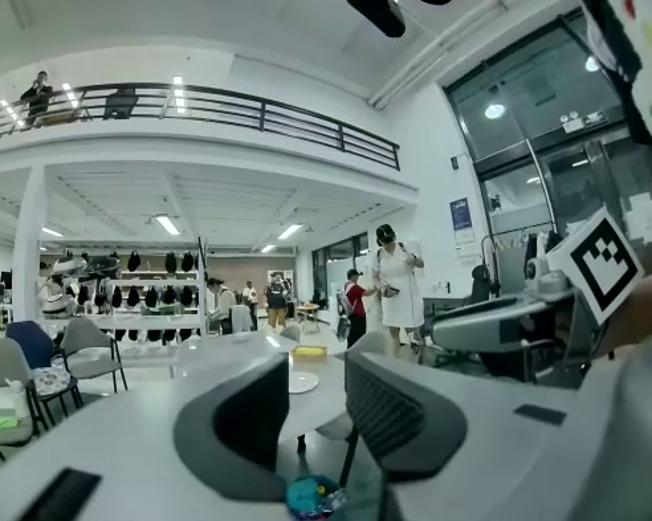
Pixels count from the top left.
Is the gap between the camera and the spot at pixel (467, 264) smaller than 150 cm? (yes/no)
No.
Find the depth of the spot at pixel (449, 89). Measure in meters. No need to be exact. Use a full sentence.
Seen from the camera, the spot at pixel (449, 89) lies at a depth of 2.69 m.
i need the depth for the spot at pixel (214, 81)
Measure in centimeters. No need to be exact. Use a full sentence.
From the viewpoint of this photo, the spot at pixel (214, 81) is 203 cm away.
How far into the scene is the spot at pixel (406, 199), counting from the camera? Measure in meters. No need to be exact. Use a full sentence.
The depth of the spot at pixel (406, 199) is 3.10 m.
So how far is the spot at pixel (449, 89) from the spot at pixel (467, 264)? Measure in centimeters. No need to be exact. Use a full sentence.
The straight-line distance between the spot at pixel (449, 89) and the spot at pixel (467, 264) is 323 cm.
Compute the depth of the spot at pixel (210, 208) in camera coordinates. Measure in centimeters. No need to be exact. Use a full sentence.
The spot at pixel (210, 208) sits 333 cm from the camera.
